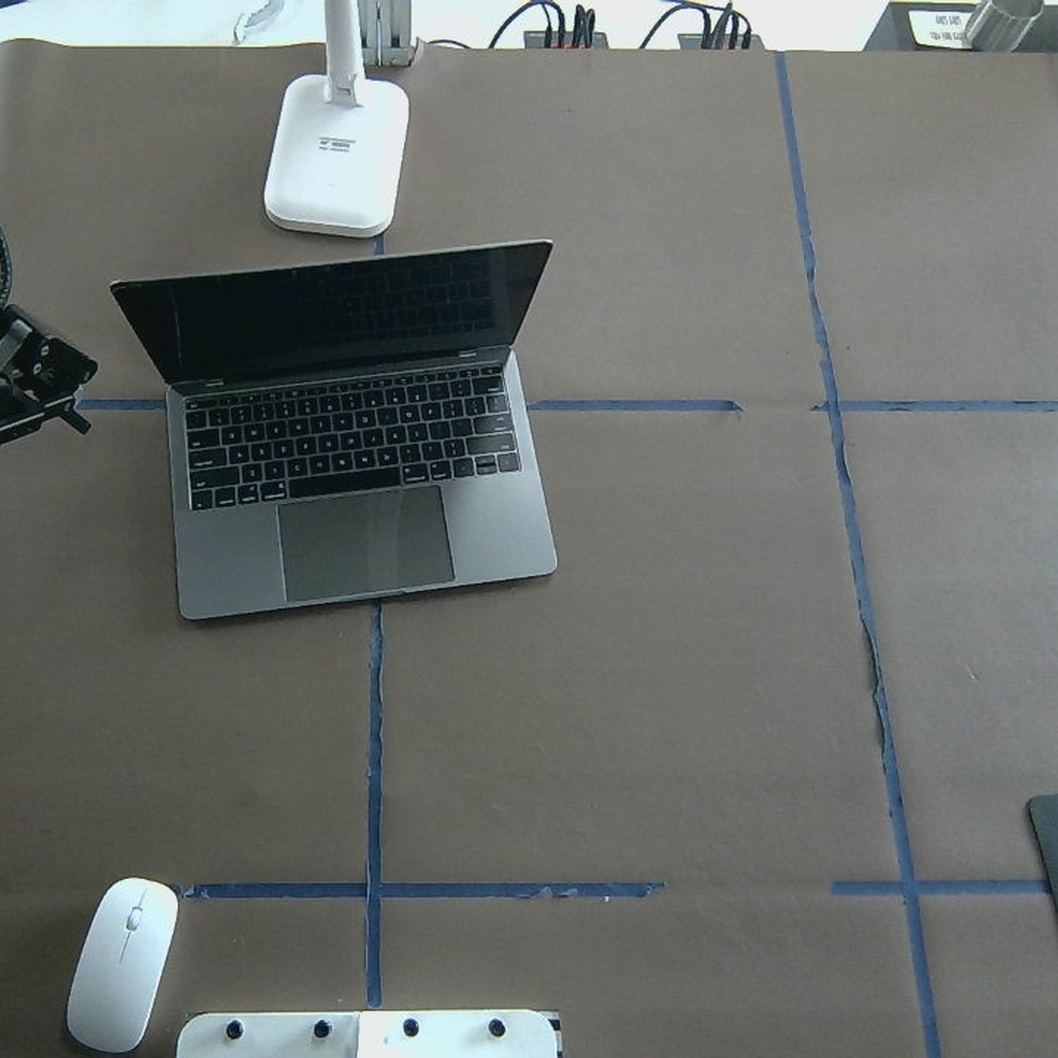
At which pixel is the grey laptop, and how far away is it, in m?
(260, 371), 0.895 m
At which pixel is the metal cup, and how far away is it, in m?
(1001, 25), 1.079 m
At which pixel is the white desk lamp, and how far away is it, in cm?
(335, 162), 96.5 cm
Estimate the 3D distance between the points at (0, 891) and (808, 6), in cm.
125.1
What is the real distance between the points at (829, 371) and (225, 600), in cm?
56.3
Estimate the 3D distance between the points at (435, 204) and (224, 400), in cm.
28.3
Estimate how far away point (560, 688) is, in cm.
81.4
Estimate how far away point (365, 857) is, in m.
0.765
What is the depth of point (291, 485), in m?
0.857
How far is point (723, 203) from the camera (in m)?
0.977
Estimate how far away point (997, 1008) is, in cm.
73.3
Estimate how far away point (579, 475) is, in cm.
87.4
